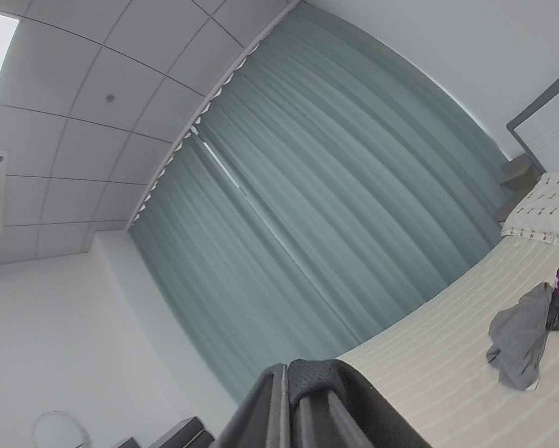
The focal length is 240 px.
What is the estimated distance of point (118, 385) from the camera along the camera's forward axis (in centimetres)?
178.7

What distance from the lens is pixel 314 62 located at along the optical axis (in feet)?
5.885

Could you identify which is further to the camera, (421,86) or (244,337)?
(244,337)

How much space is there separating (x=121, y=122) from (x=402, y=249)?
2502mm

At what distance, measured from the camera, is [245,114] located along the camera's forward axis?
207.6cm

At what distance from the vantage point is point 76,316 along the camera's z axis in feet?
6.458

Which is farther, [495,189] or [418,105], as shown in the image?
[418,105]

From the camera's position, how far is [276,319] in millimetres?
1950

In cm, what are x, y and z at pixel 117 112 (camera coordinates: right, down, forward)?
(-136.6, -96.4, 169.9)

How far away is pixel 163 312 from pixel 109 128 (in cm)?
197.6

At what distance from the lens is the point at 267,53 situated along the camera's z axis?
6.505ft

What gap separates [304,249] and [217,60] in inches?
74.18

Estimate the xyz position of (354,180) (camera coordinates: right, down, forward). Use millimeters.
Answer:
(541, -322, 1684)

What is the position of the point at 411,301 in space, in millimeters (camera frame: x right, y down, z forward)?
(942, 541, 1498)

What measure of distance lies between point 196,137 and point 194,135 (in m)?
0.037

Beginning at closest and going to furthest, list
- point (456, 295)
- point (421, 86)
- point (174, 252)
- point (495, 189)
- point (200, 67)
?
point (456, 295)
point (495, 189)
point (421, 86)
point (200, 67)
point (174, 252)

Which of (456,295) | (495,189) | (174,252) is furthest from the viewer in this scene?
(174,252)

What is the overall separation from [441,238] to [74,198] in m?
3.237

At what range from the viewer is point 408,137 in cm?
151.6

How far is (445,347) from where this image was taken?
70.0 centimetres

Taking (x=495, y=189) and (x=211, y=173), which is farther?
(x=211, y=173)

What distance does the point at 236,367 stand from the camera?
2162 mm

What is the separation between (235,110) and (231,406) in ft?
9.880
